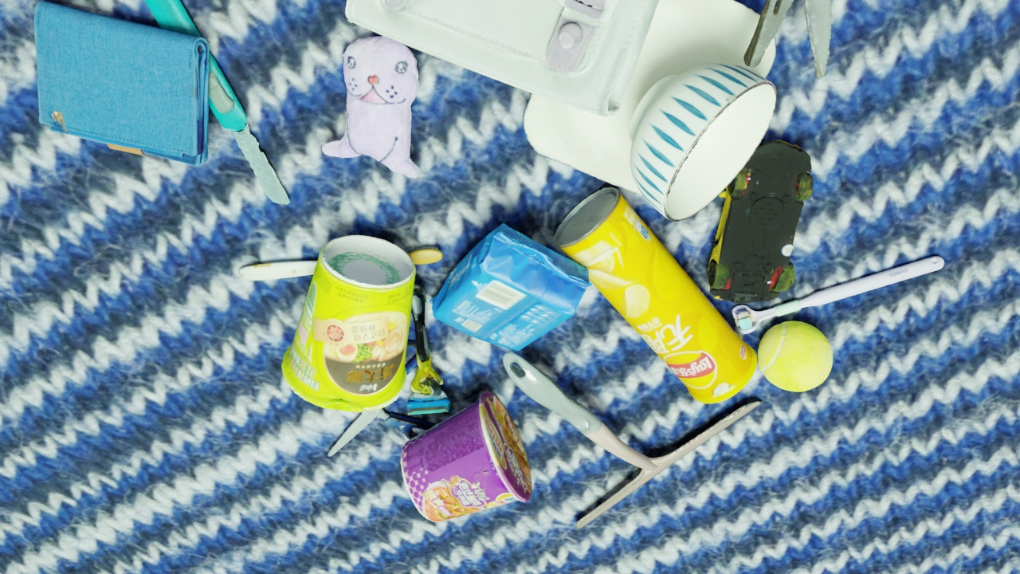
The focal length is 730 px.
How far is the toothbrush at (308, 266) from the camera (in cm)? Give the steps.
Opposite edges: (239, 274), (443, 254)
Physical size across the view ≈ 18.7 cm
Size in pixels = sqrt((443 - 239)^2 + (274 - 254)^2) = 205 px
Depth = focal length * physical size / size in pixels = 730 * 18.7 / 205 = 66.6 cm
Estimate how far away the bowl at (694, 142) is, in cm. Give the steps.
Opposite edges: (693, 67), (692, 215)
Physical size across the view ≈ 10.8 cm
Size in pixels = sqrt((693 - 692)^2 + (215 - 67)^2) = 148 px
Depth = focal length * physical size / size in pixels = 730 * 10.8 / 148 = 53.3 cm
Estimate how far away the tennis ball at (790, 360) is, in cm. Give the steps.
Opposite edges: (757, 355), (833, 355)
Physical size across the view ≈ 7.0 cm
Size in pixels = 833 - 757 = 76 px
Depth = focal length * physical size / size in pixels = 730 * 7.0 / 76 = 67.2 cm
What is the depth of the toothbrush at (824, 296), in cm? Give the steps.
Opposite edges: (733, 320), (943, 266)
Physical size across the view ≈ 19.9 cm
Size in pixels = sqrt((943 - 733)^2 + (320 - 266)^2) = 217 px
Depth = focal length * physical size / size in pixels = 730 * 19.9 / 217 = 66.9 cm
